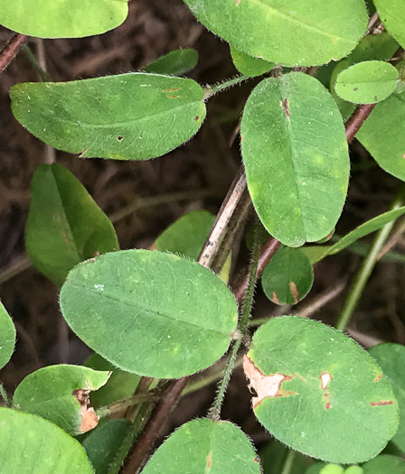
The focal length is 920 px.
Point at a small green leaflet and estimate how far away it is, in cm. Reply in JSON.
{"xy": [111, 114], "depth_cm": 10.1}
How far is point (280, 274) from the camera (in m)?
0.123
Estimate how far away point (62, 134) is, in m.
0.101
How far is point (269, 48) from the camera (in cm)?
9.6
